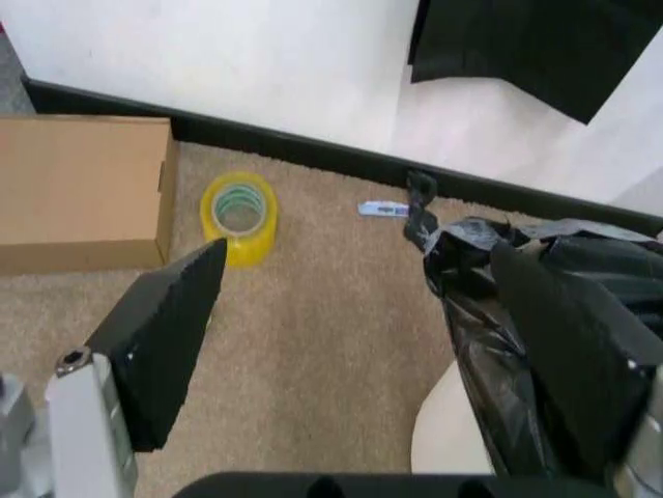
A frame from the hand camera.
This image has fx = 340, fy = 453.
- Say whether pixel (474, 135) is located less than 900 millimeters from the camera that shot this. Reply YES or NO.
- YES
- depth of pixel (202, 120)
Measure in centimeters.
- It's roughly 61.6 centimeters from the lens.
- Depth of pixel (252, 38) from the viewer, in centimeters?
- It's 51.8 centimeters away.
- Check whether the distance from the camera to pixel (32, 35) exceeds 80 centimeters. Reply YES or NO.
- NO
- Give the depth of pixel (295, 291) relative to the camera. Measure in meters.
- Close to 0.549 meters.
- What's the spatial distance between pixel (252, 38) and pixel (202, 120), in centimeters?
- approx 16.5 centimeters
